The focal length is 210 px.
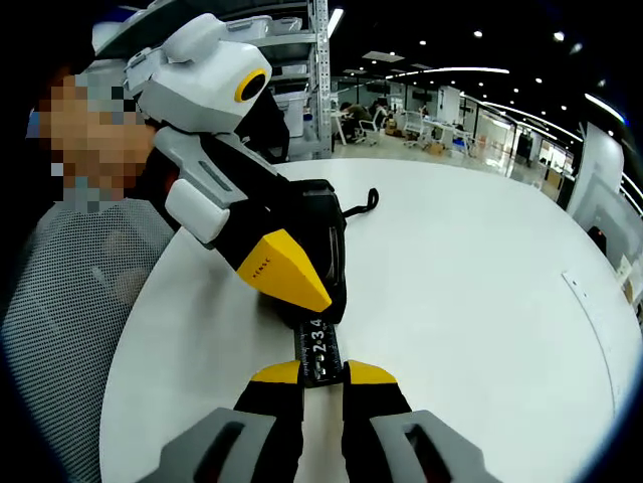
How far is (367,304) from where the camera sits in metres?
0.170

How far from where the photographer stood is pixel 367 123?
152.97 inches

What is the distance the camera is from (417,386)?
0.369 feet

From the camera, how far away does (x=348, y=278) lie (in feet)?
0.634

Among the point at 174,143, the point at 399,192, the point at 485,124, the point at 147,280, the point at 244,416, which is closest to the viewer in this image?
the point at 244,416

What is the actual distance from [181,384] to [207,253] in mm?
159

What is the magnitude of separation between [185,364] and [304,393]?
0.096 m

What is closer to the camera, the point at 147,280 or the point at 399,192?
the point at 147,280

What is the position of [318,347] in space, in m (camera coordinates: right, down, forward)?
(-0.003, 0.057, 0.124)

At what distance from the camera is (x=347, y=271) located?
0.200 meters

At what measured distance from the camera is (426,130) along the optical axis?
363.9cm

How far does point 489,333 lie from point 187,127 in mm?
261

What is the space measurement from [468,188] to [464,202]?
0.332ft

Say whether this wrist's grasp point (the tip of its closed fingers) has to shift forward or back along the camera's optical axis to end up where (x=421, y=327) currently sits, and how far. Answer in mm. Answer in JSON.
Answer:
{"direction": "forward", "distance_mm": 23}

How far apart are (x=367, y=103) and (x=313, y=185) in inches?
229.85

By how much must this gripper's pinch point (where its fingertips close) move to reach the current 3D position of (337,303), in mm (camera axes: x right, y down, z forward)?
(4, -30, 15)

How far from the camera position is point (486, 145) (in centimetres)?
333.3

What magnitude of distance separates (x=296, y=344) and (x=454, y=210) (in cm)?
30.7

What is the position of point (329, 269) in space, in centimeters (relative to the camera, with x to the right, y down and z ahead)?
(0.3, 0.8, 13.1)

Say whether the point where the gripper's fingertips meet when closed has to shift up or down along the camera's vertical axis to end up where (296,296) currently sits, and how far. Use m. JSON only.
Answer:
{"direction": "up", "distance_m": 0.041}

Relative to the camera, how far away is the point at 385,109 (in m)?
4.187

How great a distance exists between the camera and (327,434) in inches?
3.59

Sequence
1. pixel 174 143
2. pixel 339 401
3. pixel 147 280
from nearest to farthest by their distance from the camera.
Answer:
pixel 174 143 → pixel 339 401 → pixel 147 280

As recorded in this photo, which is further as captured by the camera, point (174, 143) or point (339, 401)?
point (339, 401)

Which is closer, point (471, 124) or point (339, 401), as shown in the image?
point (339, 401)

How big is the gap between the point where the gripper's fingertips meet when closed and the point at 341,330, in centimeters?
2.9

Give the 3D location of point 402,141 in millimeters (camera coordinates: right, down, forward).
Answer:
(1697, -2490, 3945)
